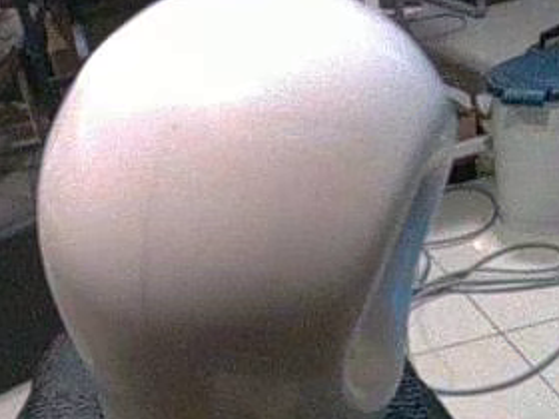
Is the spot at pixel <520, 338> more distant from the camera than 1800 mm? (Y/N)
N
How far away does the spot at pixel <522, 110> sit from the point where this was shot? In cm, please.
Roughly 140.2 cm from the viewpoint.
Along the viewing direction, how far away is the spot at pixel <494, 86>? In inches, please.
The depth is 56.4 in.
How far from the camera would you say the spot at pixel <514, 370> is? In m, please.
I'd say 1.185 m.
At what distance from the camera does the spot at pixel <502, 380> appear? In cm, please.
Looks like 117.1 cm.
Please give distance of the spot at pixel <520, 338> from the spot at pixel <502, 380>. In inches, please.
Close to 3.9 in.
